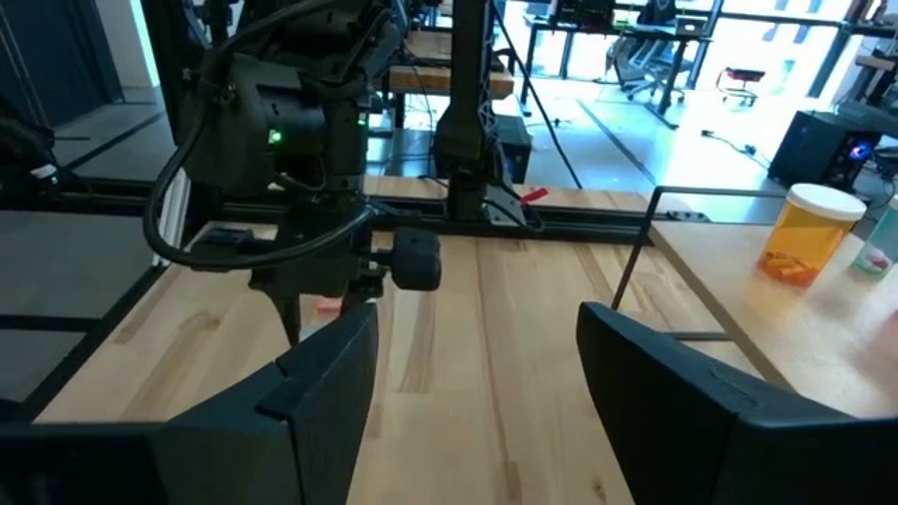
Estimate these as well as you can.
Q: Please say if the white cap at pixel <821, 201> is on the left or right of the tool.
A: right
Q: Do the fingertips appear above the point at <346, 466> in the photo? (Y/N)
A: Y
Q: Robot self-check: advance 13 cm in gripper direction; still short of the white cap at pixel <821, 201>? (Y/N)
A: Y
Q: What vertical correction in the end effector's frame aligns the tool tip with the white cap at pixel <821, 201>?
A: down 2.4 cm
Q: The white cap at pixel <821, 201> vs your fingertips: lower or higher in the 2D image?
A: higher
